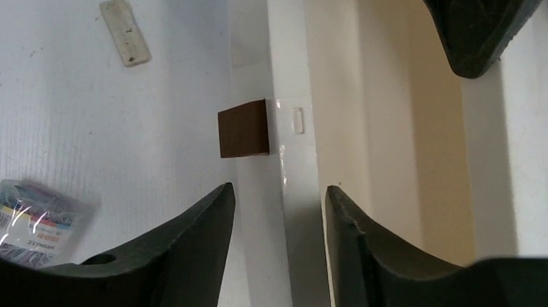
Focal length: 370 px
gripper tip distance to the brown handle at (244, 130) (inches) ... 1
